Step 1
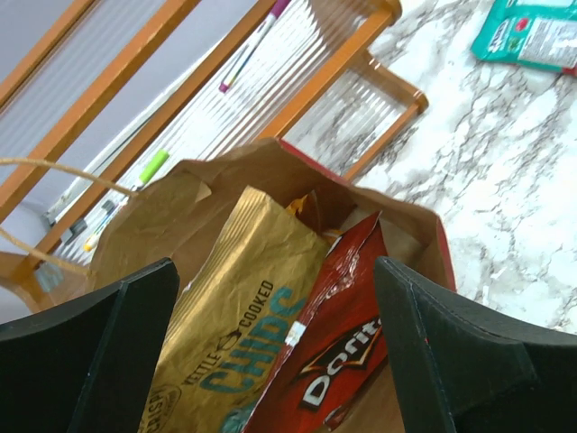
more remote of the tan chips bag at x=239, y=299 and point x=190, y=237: point x=190, y=237
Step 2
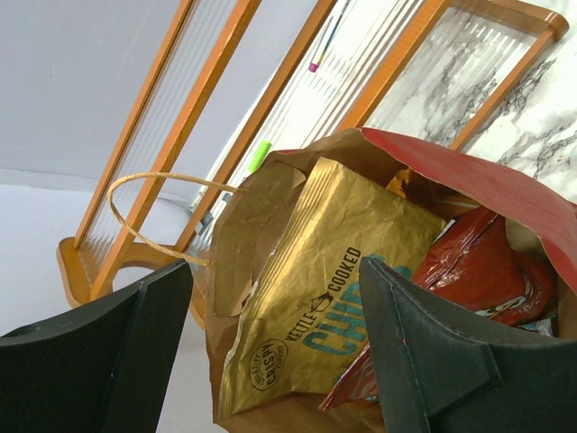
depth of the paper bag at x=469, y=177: 8.4 inches
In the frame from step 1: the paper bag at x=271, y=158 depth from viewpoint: 10.0 inches
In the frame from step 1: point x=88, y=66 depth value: 10.5 inches
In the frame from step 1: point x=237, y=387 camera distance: 11.8 inches
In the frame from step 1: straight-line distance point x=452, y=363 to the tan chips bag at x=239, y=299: 7.4 inches
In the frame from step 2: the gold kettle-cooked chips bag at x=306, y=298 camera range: 11.1 inches
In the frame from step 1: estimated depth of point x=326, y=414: 11.8 inches
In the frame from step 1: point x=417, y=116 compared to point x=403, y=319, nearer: point x=403, y=319
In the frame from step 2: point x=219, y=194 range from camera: 18.1 inches
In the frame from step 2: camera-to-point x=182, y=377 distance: 19.0 inches
